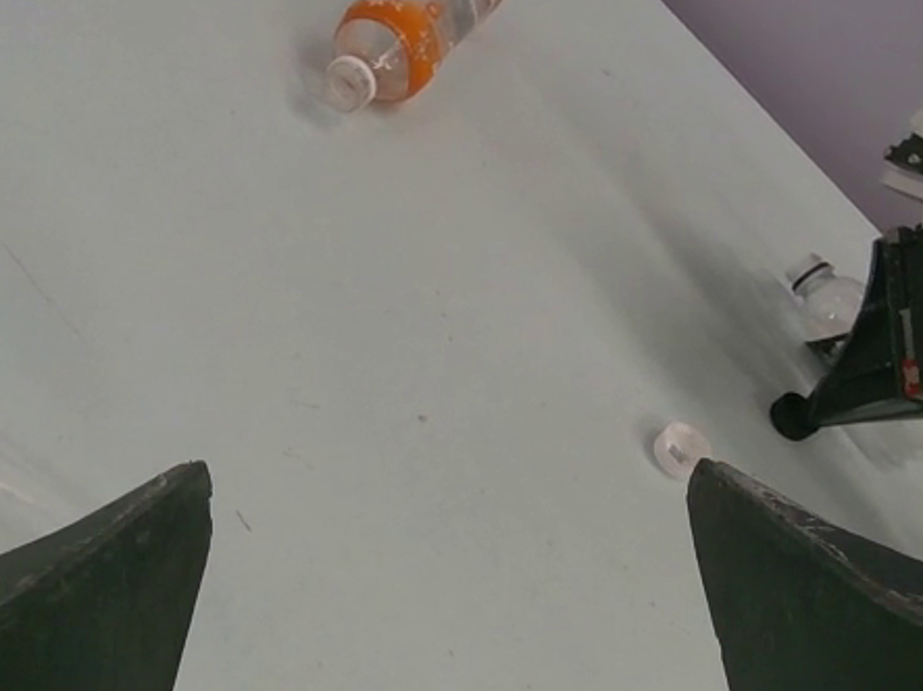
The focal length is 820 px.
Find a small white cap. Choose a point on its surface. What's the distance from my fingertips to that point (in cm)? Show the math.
Where the fingertips would meet: at (449, 479), depth ≈ 14.9 cm
Small white cap: at (353, 84), depth ≈ 48.0 cm
Forward = object depth - fingertip depth = 48.0 - 14.9 = 33.1 cm
Right of the fingertips ≈ -6.1 cm
Down from the fingertips ≈ -19.4 cm
Distance = sqrt(forward^2 + right^2 + down^2) = sqrt(33.1^2 + (-6.1)^2 + (-19.4)^2) = 38.8 cm
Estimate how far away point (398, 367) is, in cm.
41.6
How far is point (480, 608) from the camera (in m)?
0.359
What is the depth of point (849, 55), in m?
0.753
